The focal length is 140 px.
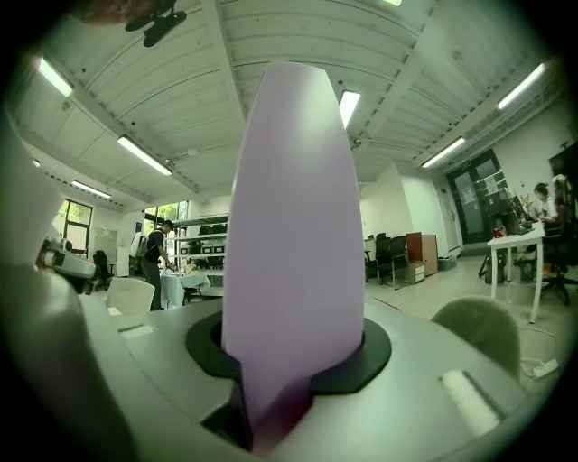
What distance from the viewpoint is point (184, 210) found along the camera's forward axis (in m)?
6.996

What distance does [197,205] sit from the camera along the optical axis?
7.522m

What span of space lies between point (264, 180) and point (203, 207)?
927.8 centimetres

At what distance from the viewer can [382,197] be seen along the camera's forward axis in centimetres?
328.4

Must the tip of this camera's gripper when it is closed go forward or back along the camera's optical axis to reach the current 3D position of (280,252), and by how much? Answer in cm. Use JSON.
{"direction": "back", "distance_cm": 6.3}

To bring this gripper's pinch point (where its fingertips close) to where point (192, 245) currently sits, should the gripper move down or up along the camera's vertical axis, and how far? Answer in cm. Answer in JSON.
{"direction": "down", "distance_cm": 43.0}

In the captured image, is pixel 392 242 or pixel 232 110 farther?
pixel 392 242

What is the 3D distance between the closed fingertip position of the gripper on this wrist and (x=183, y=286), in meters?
2.581

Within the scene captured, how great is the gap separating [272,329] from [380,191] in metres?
4.278

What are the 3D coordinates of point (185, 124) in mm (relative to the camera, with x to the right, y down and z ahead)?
(-1573, -1534, 1469)

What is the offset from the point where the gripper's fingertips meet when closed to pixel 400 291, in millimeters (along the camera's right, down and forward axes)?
(1985, 1123, 1787)

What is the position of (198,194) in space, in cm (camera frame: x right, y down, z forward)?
(-258.7, -87.4, 339.2)

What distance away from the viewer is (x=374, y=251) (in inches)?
131.10

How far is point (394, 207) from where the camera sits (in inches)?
114.48

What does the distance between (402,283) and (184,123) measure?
187.39 inches

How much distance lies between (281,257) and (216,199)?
903.3cm

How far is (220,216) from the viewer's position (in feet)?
9.272

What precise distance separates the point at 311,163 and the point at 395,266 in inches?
115.40

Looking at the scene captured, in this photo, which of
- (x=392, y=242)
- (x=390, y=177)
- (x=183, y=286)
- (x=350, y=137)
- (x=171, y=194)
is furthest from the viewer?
(x=171, y=194)

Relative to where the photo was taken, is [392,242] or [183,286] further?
[392,242]

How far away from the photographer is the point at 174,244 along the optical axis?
6.372 meters

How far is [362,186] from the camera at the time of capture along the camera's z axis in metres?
4.065

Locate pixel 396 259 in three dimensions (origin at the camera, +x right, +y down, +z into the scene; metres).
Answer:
(2.033, 0.649, 2.153)

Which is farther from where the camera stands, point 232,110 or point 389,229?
point 389,229

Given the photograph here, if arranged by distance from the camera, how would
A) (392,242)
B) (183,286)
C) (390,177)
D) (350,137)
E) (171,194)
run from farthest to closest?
(171,194) > (390,177) > (392,242) > (350,137) > (183,286)

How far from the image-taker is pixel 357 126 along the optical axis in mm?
1882

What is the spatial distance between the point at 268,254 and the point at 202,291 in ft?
11.181
